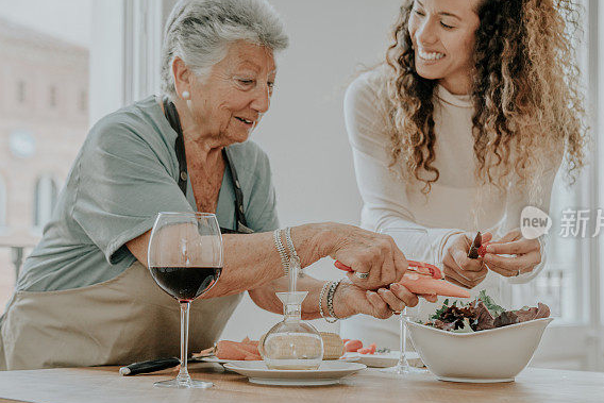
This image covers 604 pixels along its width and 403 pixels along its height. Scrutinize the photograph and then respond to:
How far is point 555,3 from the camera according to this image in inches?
98.2

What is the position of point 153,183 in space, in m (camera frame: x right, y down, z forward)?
(-0.27, -0.03, 1.69)

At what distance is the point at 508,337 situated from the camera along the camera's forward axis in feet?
4.47

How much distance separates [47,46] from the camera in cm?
325

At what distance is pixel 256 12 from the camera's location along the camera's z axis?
191cm

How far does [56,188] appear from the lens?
3.28 meters

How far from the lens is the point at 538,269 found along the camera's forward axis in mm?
2121

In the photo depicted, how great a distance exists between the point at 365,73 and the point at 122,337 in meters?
1.22

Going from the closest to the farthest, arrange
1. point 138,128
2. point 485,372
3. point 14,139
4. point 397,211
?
point 485,372 < point 138,128 < point 397,211 < point 14,139

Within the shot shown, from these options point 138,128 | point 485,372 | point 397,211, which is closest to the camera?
point 485,372

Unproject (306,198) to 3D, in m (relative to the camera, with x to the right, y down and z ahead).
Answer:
(0.02, -0.01, 3.74)

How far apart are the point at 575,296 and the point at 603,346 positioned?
0.35 metres

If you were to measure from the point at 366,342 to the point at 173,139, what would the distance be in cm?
79

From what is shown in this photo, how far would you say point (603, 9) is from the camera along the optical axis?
18.9 ft

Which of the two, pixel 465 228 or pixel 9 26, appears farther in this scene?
pixel 9 26

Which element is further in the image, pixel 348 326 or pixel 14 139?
pixel 14 139

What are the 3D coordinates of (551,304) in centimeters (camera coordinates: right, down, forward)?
(148, 61, 539)

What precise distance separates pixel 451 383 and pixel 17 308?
877mm

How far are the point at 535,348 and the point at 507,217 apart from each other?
1.01m

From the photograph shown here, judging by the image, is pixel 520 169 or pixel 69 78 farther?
pixel 69 78

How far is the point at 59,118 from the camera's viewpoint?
329 cm

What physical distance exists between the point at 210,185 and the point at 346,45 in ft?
6.71

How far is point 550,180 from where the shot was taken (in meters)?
2.37
